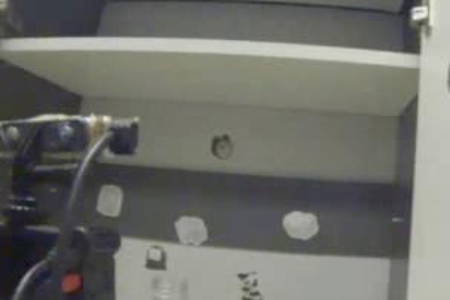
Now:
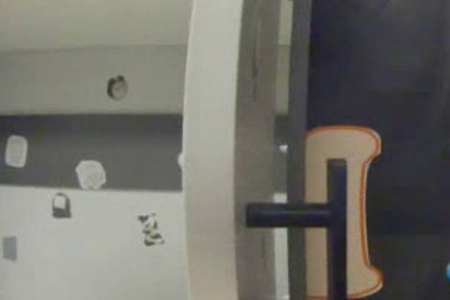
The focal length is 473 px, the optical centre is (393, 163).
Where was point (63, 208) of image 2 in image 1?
[157, 260]
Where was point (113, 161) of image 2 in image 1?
[215, 218]
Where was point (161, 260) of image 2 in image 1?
out of view
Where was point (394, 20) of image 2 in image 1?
out of view
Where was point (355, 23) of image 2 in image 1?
out of view
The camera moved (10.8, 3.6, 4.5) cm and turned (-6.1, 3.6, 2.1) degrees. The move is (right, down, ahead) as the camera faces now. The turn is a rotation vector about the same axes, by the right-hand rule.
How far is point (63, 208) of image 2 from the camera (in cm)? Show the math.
Match in image 1: (157, 260)
Lens distortion: too large to triangulate
Depth by eye ≈ 59.6 cm
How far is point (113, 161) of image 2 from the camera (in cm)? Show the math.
Match in image 1: (215, 218)
Lens distortion: too large to triangulate
Depth by eye ≈ 61.9 cm
